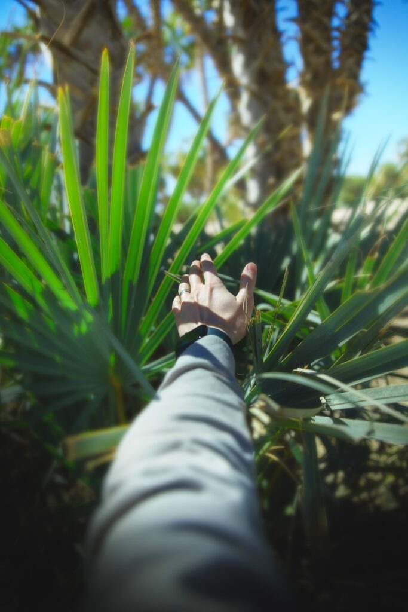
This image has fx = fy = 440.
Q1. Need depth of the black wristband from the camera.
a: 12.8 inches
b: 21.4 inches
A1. b

